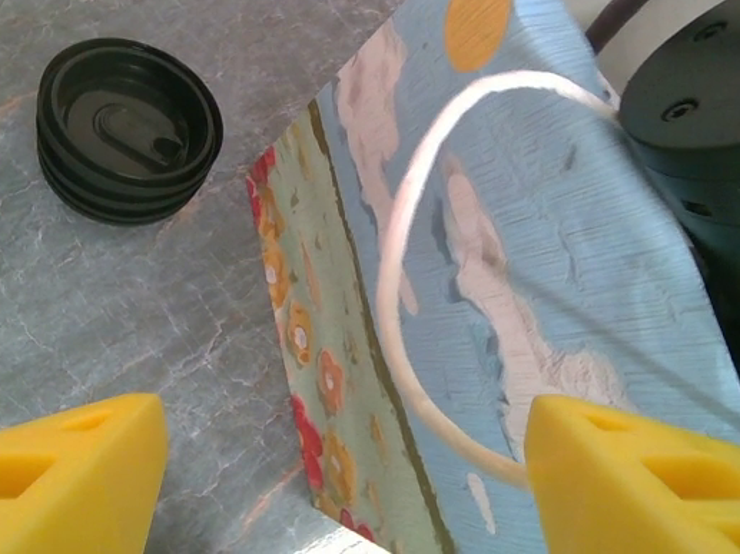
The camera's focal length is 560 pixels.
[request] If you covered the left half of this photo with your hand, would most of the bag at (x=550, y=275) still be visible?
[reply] yes
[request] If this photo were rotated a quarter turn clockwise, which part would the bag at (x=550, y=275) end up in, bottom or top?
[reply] bottom
